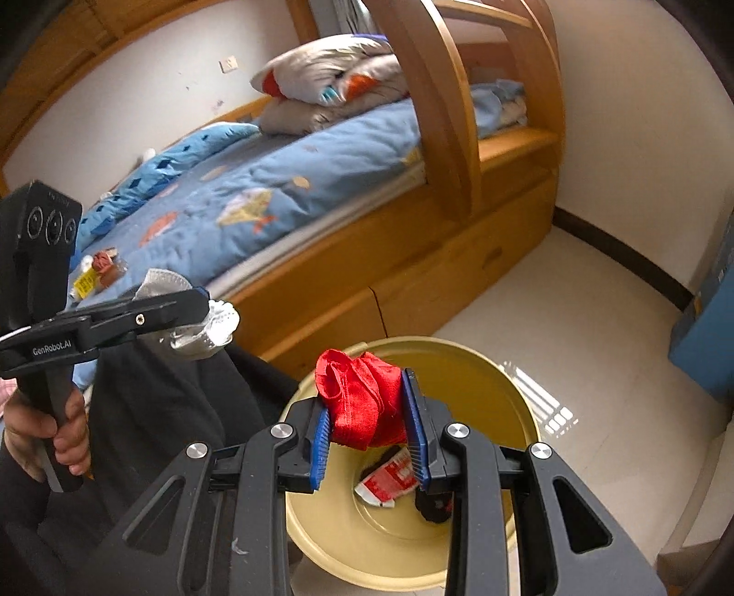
How much further away from here is the surface at (558, 418) than the yellow bin seen at (504, 390)? (in inches) No need to be exact.
Answer: Depth difference is 7 inches.
Which is nearer to the camera, would you say: the surface at (329, 431) or the surface at (536, 236)?
Answer: It's the surface at (329, 431).
What's the depth to the surface at (554, 181)? (in inches) No need to be exact.
Answer: Estimated at 25 inches.
Does the surface at (440, 472) lie beyond 1 inch of the camera?
Answer: yes
Give the depth of the surface at (244, 153) relative to the camera. (in inches) No need to be exact.
Answer: Estimated at 34 inches.
What distance is the surface at (219, 287) from the camera at? (in inches) No need to be exact.
Answer: Depth: 14 inches.
